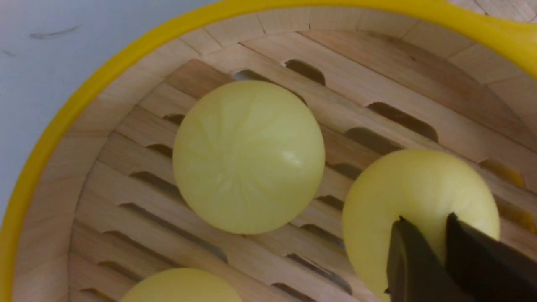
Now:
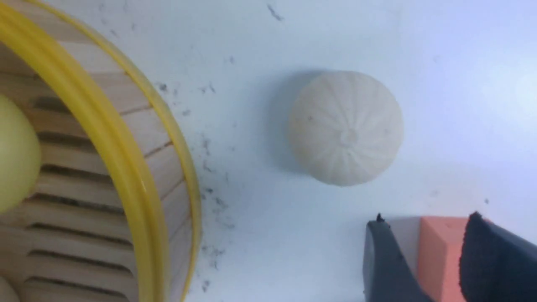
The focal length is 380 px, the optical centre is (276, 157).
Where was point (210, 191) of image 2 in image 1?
out of view
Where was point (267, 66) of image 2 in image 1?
out of view
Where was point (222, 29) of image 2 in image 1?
out of view
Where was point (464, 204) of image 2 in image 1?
out of view
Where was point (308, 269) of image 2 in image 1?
out of view
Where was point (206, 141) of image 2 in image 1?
out of view
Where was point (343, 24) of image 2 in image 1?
out of view
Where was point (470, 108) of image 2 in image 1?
out of view
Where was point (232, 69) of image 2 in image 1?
out of view
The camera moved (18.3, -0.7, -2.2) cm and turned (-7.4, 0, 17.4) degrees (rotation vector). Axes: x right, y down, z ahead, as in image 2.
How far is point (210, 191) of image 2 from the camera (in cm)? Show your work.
Same point in image 1: out of view, so can't triangulate
Depth ≈ 21.0 cm
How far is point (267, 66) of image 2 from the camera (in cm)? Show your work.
Same point in image 1: out of view, so can't triangulate
Depth ≈ 19.7 cm
